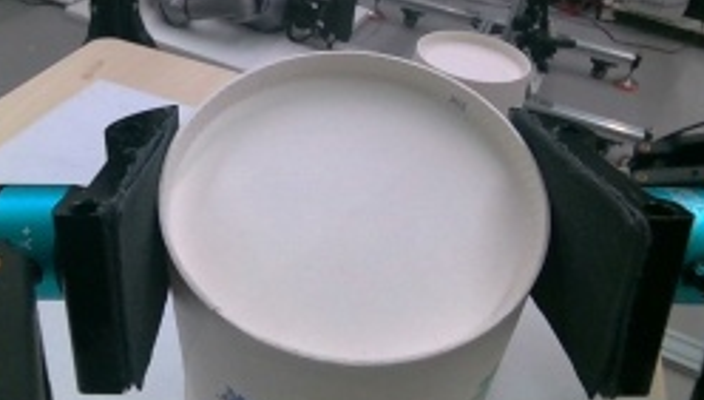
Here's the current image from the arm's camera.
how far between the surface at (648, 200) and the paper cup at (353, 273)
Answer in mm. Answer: 37mm
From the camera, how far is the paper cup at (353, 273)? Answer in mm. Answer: 83mm
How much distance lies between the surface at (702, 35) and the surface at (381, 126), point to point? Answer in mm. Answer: 2955mm
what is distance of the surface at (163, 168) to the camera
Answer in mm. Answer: 86mm
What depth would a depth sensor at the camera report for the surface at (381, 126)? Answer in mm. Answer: 97mm
